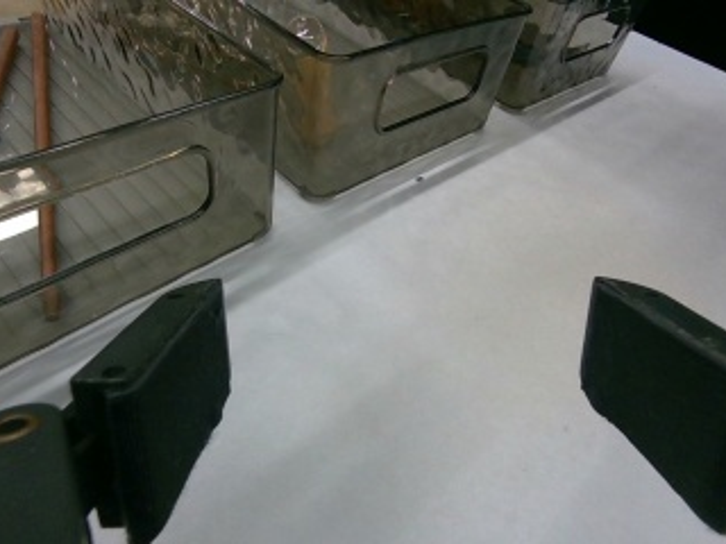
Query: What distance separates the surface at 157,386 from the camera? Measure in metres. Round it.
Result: 0.07m.
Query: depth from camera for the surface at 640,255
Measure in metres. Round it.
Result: 0.26m.
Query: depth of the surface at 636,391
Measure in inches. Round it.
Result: 3in.
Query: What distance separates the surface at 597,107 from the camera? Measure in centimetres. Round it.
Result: 38cm.
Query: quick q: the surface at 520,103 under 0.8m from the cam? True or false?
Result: True.
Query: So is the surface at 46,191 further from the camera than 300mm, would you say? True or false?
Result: False.
